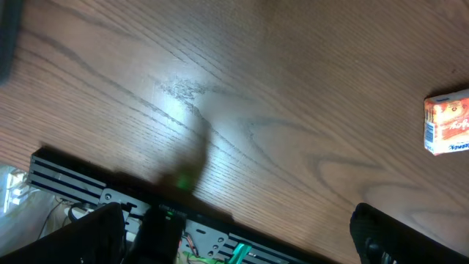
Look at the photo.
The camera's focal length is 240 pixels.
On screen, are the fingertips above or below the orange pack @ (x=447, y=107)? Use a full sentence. In the frame, the fingertips are below the orange pack @ (x=447, y=107).
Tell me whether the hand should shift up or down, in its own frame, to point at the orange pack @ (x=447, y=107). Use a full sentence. For pointing at the orange pack @ (x=447, y=107), the required vertical shift in the end effector's frame is down.
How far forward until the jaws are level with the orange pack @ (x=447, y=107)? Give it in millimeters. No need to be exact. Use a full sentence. Along the tool axis, the orange pack @ (x=447, y=107) sits beyond the tool tip by 191mm.
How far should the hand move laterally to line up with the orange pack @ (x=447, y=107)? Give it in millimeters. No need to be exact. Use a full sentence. Centering the tool tip on the orange pack @ (x=447, y=107) calls for a sideways translation of 248mm to the right.
